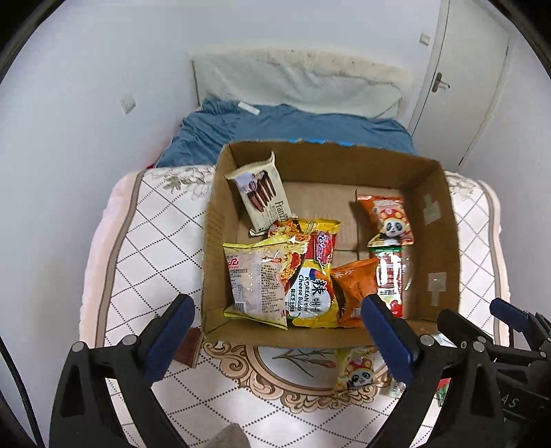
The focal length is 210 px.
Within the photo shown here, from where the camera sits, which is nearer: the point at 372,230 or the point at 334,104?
the point at 372,230

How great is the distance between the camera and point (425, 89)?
37.82 inches

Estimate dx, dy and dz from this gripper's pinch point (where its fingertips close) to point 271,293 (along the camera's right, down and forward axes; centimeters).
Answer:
(-0.5, 4.1, 11.6)

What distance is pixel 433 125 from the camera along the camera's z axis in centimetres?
119.2

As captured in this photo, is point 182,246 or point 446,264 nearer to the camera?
point 446,264

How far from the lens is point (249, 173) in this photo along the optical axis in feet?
0.875

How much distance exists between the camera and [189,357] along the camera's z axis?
234 millimetres

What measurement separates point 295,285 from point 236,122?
113.7cm

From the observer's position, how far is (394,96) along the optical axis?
1.042 meters

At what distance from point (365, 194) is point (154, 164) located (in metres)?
0.961

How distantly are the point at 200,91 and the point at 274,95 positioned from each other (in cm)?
50.2

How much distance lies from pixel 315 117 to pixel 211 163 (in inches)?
27.52

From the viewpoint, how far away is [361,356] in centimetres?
23.8

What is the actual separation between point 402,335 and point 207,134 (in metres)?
1.185

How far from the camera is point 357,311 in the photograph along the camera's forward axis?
25.4cm

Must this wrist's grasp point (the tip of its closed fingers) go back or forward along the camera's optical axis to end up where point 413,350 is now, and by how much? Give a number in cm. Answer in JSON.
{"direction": "back", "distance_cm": 7.5}

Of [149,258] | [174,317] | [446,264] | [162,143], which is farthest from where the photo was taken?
[162,143]

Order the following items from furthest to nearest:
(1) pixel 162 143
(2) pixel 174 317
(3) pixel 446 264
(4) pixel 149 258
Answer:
(1) pixel 162 143
(4) pixel 149 258
(3) pixel 446 264
(2) pixel 174 317

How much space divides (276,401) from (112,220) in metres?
0.439

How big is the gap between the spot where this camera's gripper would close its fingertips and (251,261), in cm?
12.2

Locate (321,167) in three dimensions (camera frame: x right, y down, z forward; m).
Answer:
(0.068, -0.093, 0.299)

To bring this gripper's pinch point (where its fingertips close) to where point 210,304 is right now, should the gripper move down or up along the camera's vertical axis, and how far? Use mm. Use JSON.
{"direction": "down", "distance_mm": 50}

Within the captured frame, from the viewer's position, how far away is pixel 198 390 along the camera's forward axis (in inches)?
8.14

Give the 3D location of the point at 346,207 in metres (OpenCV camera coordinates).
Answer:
(0.116, -0.038, 0.333)

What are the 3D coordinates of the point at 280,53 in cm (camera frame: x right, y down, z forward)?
(2.9, -103.8, 92.4)

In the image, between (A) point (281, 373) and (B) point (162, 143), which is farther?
(B) point (162, 143)

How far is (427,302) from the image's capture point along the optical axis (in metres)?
0.252
